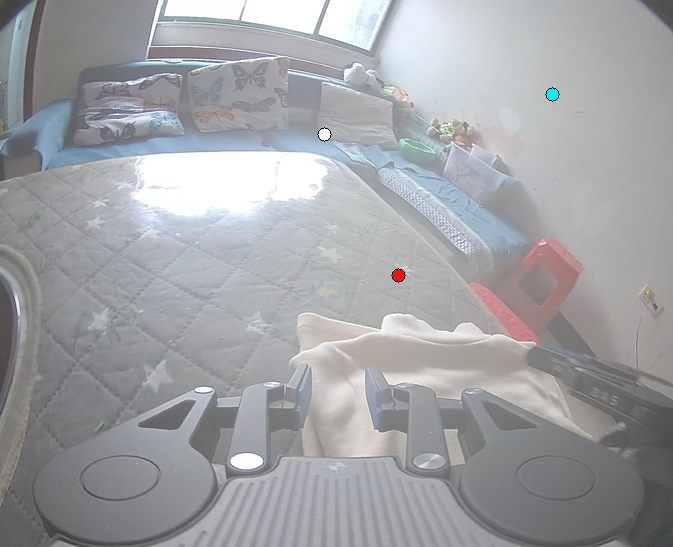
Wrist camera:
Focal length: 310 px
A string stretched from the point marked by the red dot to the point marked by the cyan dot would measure 1997 millimeters.
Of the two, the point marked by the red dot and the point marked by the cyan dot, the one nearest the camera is the point marked by the red dot.
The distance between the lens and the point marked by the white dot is 1809 millimeters.
